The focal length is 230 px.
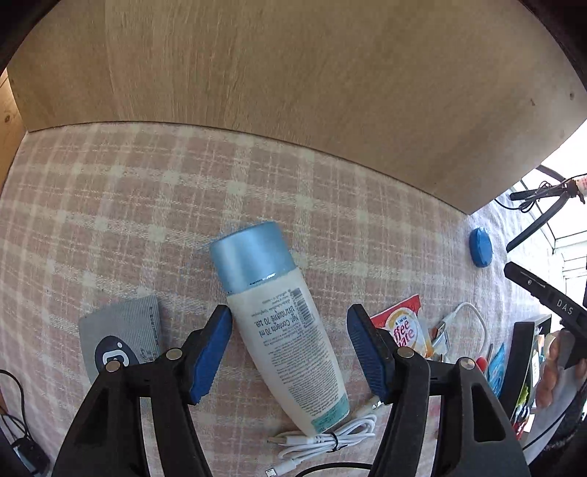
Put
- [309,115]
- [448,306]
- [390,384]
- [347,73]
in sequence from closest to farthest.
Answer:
[390,384], [347,73], [309,115], [448,306]

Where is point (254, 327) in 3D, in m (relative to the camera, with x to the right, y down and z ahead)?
(-0.018, 0.038, 0.104)

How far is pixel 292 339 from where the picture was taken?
0.340ft

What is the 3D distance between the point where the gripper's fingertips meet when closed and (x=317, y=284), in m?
0.03

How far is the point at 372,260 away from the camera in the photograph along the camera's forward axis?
0.16 metres

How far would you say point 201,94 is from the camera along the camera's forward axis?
4.71 inches

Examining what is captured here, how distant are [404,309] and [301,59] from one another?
0.19 metres

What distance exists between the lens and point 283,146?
0.16 m

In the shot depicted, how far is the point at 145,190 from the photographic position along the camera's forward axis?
12.6 cm

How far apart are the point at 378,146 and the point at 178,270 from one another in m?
0.17

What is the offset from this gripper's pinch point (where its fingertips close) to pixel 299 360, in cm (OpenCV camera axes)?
(0.4, 2.1, -2.7)

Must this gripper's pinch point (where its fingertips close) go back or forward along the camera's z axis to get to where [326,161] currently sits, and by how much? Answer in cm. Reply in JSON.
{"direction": "forward", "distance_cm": 3.4}

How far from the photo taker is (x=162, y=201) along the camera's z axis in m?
0.13

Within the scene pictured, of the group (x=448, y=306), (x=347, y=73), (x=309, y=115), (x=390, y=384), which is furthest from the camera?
(x=448, y=306)

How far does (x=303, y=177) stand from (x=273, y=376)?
13.1 centimetres

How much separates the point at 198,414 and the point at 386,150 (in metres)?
0.24

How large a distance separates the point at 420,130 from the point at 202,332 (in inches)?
7.49

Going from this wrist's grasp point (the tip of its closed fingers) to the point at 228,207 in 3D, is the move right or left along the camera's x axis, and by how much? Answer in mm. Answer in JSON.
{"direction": "left", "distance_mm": 40}

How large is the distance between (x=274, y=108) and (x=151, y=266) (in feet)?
0.43

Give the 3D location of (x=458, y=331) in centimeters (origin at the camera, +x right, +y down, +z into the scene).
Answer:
(17.9, 8.9, 18.0)

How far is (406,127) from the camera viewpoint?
0.435ft

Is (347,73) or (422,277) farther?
(422,277)

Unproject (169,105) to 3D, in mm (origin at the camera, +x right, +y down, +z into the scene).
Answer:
(-89, -105, 123)

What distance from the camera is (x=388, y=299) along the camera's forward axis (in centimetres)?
16.0

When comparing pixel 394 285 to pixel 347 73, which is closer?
pixel 347 73

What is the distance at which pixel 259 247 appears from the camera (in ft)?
0.35

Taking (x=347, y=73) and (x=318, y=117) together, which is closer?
(x=347, y=73)
